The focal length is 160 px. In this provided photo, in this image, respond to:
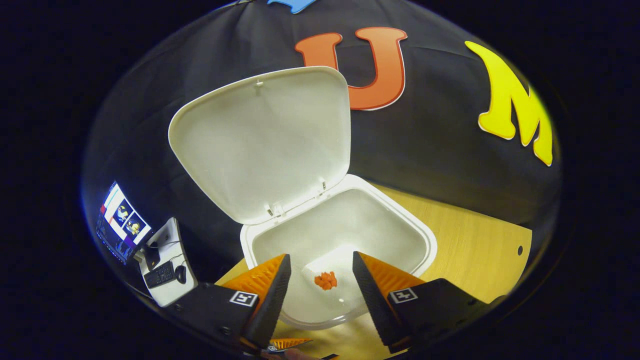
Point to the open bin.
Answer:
[400, 225]

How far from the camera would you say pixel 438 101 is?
0.24 meters

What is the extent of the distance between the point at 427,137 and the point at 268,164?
386 mm

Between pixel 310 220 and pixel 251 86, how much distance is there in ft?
0.74

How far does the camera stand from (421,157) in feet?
1.27

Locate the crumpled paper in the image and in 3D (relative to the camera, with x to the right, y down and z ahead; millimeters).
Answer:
(325, 280), at (13, 278, 340)

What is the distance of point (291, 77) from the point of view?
0.427 feet

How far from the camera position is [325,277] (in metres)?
0.35

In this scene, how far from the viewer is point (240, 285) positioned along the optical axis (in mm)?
81

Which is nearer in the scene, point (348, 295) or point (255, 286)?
point (255, 286)

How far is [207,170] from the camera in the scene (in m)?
0.14

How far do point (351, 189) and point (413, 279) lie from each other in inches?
6.81

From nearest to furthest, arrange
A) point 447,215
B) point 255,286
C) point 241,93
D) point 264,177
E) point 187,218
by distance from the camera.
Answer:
point 255,286 < point 241,93 < point 264,177 < point 447,215 < point 187,218

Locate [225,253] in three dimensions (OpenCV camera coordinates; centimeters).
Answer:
(-56.9, 46.4, 74.9)

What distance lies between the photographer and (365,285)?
3.95 inches

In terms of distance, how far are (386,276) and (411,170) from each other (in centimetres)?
44.4

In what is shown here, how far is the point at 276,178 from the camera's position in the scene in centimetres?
19.3

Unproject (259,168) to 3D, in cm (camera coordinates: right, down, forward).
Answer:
(-7.0, -2.1, 17.3)

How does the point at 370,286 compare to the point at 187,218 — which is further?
the point at 187,218
